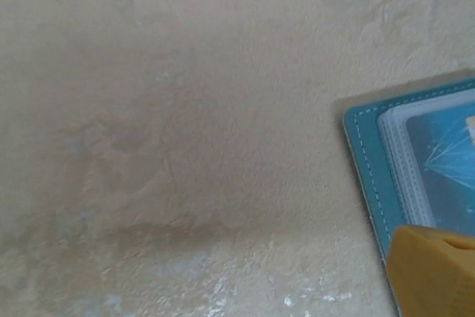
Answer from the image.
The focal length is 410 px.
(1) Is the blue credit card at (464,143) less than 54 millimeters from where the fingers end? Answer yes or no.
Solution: No.
